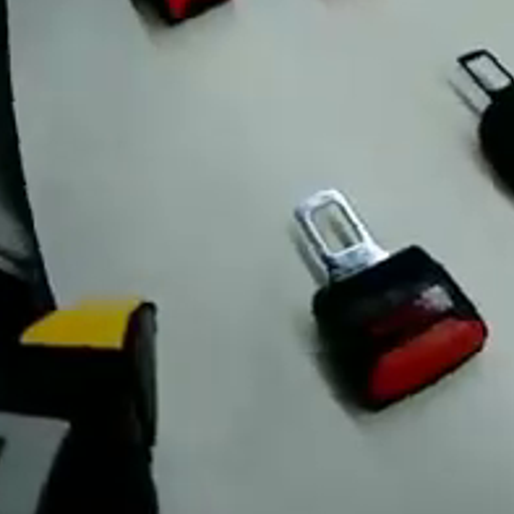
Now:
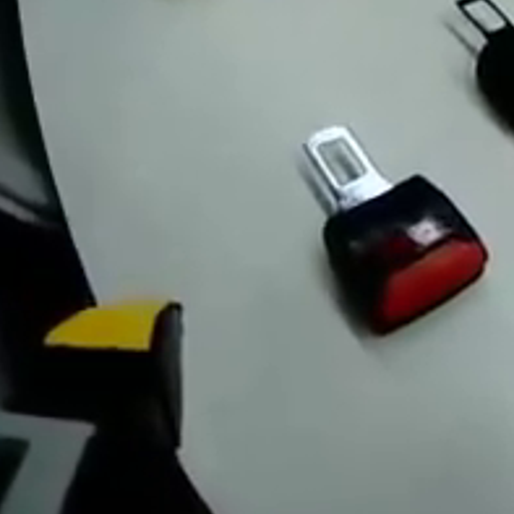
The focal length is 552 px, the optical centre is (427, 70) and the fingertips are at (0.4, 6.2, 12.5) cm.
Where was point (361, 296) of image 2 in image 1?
[352, 371]
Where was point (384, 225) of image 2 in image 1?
[378, 298]
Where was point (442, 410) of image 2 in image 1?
[441, 486]
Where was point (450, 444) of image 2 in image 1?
out of view
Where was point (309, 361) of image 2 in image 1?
[296, 432]
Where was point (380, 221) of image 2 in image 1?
[373, 293]
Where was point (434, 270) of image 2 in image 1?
[430, 347]
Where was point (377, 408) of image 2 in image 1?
[369, 482]
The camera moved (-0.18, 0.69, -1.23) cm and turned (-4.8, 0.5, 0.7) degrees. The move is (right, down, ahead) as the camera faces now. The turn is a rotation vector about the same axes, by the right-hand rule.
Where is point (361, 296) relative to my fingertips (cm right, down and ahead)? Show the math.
In image 1: (352, 371)
Lens distortion: too large to triangulate
Estimated depth ≈ 18.9 cm
Right of the camera ≈ -2.4 cm
Down from the camera ≈ 8.2 cm
Offset = (right, down, depth) − fingertips = (-2.4, 8.2, 18.9) − (0.4, 6.2, 12.5) = (-2.8, 2.0, 6.4) cm
Between the fingers? no
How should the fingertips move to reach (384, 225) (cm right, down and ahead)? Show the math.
In image 1: (378, 298)
Lens distortion: too large to triangulate
Estimated depth ≈ 19.7 cm
Right of the camera ≈ -1.6 cm
Down from the camera ≈ 5.7 cm
Offset = (right, down, depth) − fingertips = (-1.6, 5.7, 19.7) − (0.4, 6.2, 12.5) = (-2.0, -0.5, 7.2) cm
Between the fingers? no
